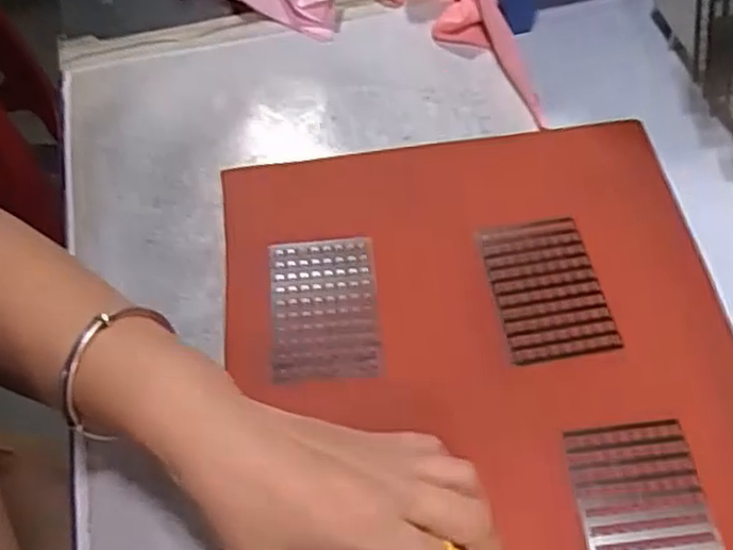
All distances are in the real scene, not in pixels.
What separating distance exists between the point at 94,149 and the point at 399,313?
0.774 feet

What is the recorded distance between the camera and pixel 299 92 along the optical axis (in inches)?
21.15

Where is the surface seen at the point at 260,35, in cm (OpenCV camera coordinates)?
(-7.8, -17.5, 57.8)

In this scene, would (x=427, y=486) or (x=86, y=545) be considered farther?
(x=86, y=545)

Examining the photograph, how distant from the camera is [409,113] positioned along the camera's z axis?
0.518 metres

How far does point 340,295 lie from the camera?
0.438 metres

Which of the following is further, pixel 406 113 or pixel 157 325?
pixel 406 113

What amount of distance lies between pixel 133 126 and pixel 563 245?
292 millimetres

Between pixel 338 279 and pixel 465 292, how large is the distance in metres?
0.070

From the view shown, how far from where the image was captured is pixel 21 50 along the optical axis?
1.352 m

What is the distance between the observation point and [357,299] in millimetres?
437

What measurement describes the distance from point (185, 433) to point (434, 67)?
1.071 ft

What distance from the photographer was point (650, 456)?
0.382m

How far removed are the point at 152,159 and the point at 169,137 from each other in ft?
0.063

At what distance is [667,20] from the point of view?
557mm

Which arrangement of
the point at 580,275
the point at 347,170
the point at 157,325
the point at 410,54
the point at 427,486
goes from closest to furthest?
the point at 427,486, the point at 157,325, the point at 580,275, the point at 347,170, the point at 410,54

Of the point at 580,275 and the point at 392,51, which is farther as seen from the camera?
the point at 392,51

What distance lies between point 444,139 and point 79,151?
0.781 ft

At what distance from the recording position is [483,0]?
1.819 ft

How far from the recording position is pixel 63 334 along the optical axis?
1.182ft

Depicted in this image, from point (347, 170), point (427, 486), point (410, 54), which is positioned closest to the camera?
point (427, 486)

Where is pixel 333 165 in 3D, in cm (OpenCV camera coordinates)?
(-2.1, -6.8, 49.7)

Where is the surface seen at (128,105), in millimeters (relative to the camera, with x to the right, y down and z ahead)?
(-163, -116, 543)
